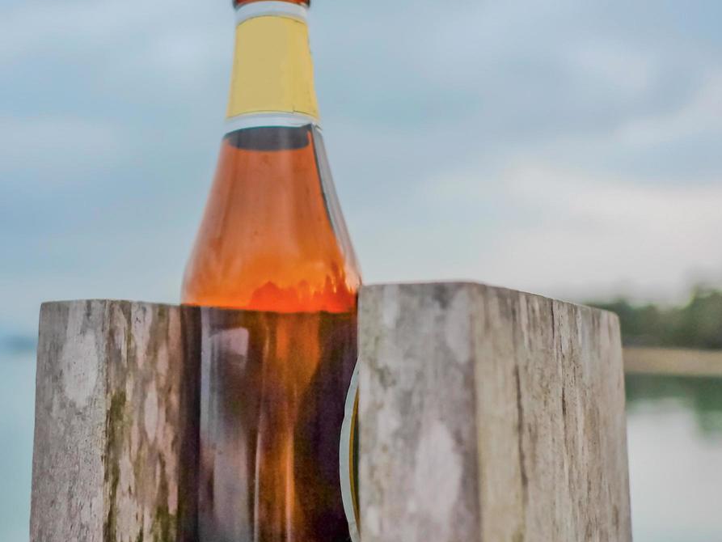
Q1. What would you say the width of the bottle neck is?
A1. approximately 1.1 inches

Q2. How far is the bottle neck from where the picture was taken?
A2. approximately 12.3 inches

